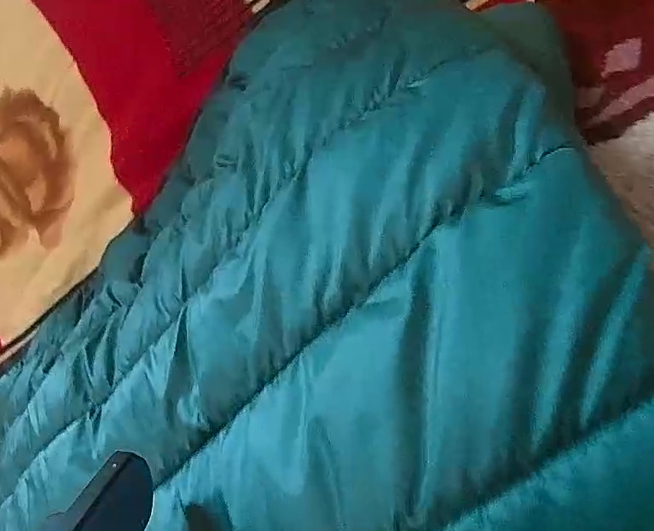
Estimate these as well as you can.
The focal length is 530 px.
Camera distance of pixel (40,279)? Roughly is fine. about 40 cm
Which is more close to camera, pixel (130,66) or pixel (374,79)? pixel (374,79)
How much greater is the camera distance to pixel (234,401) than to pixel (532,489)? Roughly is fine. about 5 cm
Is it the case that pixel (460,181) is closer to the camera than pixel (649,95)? yes
